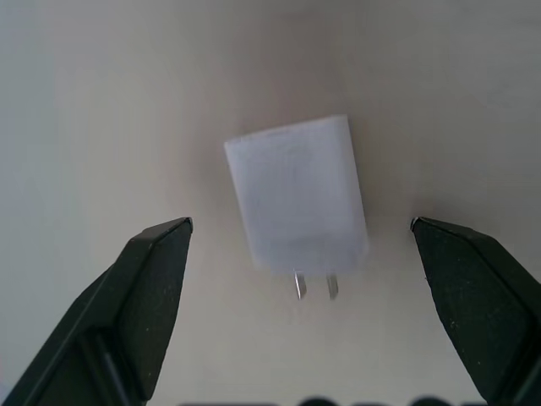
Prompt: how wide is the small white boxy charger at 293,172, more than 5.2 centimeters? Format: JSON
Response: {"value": false}

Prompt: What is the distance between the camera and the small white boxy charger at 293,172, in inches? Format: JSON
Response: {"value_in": 3.7}

